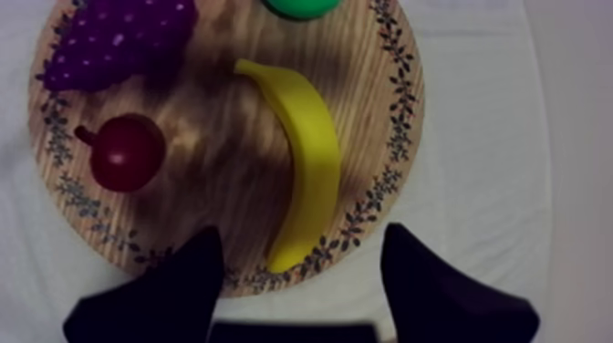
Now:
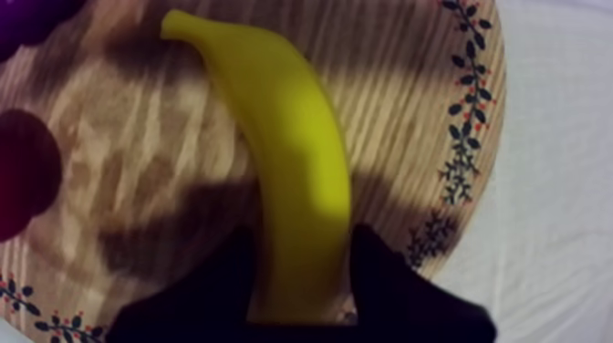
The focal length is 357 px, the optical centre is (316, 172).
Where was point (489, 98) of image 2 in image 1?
[414, 100]
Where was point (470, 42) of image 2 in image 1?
[400, 68]
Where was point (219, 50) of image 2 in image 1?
[268, 80]
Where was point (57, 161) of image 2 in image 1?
[162, 145]
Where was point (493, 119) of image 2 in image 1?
[417, 112]
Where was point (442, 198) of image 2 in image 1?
[390, 158]
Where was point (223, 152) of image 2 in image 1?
[266, 136]
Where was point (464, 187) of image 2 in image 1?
[403, 151]
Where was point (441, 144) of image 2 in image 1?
[387, 127]
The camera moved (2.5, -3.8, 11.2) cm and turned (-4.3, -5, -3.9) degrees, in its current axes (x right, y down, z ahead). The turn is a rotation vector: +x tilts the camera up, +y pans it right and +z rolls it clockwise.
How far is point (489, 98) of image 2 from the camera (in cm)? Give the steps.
Same point in image 1: (414, 100)
Lens distortion: too large to triangulate
Estimated depth: about 14.8 cm
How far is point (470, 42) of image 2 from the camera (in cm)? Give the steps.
Same point in image 1: (400, 68)
Lens distortion: too large to triangulate
Estimated depth: about 14.3 cm
